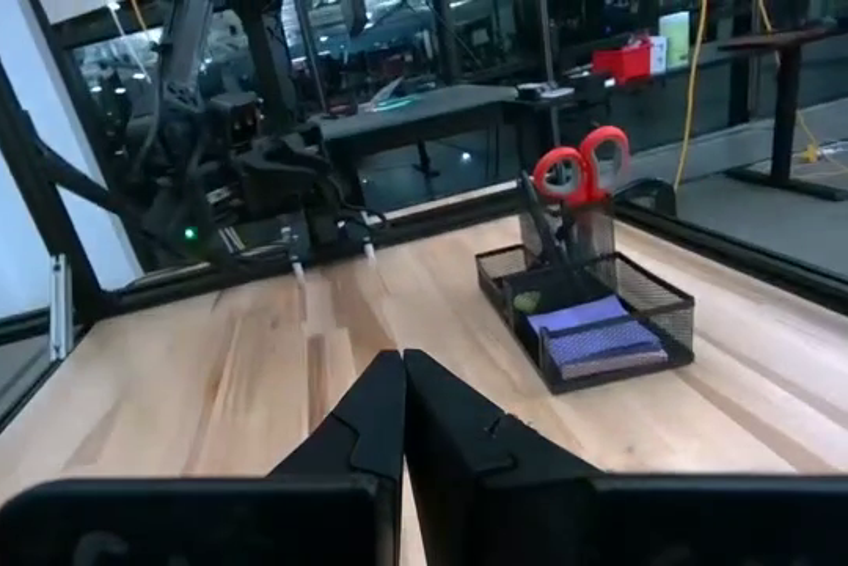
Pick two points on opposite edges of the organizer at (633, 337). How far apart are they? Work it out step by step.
Actual size ~ 13.0 cm
Edges: (504, 321), (668, 283)
Size in the image = sqrt((668 - 504)**2 + (321 - 283)**2) = 168 px
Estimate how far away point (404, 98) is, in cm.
123.6
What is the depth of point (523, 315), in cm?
43.9
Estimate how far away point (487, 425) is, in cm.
7.0
